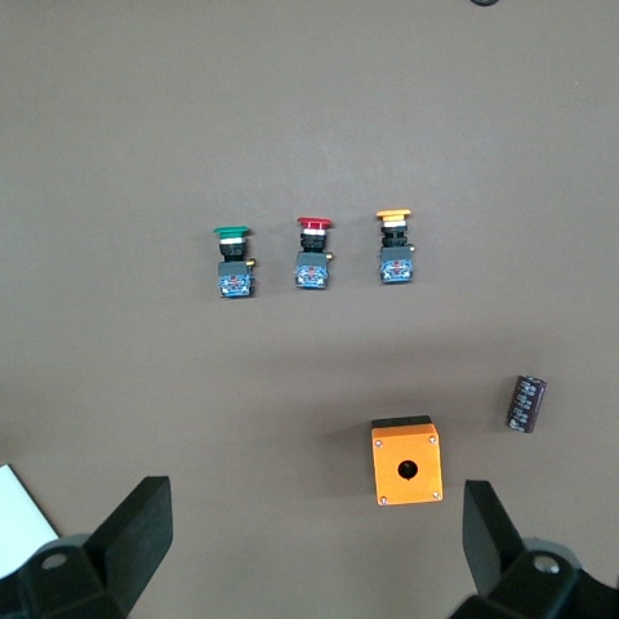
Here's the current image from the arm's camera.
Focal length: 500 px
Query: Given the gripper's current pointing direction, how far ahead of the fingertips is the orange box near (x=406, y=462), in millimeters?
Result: Approx. 368 millimeters.
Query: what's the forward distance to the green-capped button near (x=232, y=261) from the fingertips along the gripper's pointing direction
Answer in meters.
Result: 0.407 meters along the approach axis.
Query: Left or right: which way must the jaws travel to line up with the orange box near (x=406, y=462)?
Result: Going by the photo, right.
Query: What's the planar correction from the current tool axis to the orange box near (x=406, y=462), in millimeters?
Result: It's 71 millimeters right and 150 millimeters down in the gripper's frame.
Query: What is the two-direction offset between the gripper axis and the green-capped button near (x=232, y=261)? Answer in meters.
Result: It's 0.123 meters left and 0.070 meters up.
